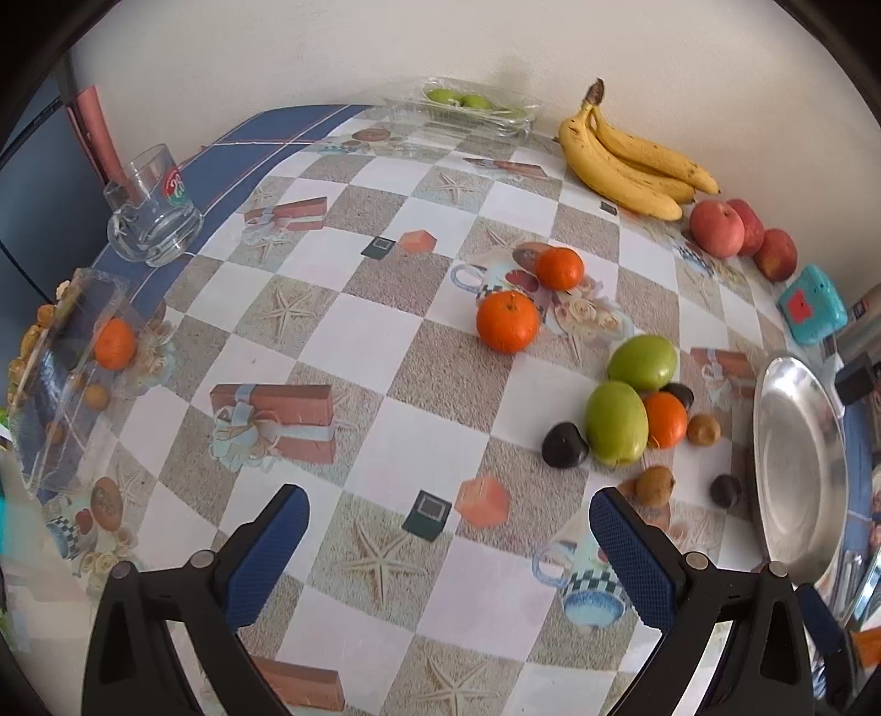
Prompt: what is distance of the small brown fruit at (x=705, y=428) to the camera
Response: The camera is 18.6 cm from the small brown fruit at (x=705, y=428).

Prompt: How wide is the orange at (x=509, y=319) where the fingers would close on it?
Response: My estimate is 4.0 cm.

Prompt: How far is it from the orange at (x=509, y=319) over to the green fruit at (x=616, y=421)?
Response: Straight line: 8.6 cm.

